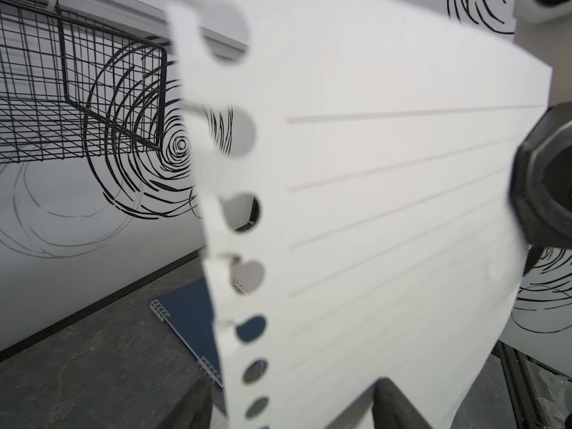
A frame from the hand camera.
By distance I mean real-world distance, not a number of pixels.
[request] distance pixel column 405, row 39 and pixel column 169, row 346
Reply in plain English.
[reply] In the real scene, pixel column 405, row 39 and pixel column 169, row 346 are separated by 497 mm, point to point.
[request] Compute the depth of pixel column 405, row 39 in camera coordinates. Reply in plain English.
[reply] As far as I can tell, pixel column 405, row 39 is 55 mm from the camera.
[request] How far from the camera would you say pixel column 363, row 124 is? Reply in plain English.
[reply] Pixel column 363, row 124 appears at a camera distance of 53 mm.
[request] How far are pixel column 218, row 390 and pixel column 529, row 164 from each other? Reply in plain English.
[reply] The actual distance between pixel column 218, row 390 and pixel column 529, row 164 is close to 441 mm.
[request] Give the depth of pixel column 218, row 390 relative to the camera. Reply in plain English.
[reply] From the lens, pixel column 218, row 390 is about 400 mm away.
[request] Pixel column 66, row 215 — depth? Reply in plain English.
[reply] Pixel column 66, row 215 appears at a camera distance of 420 mm.
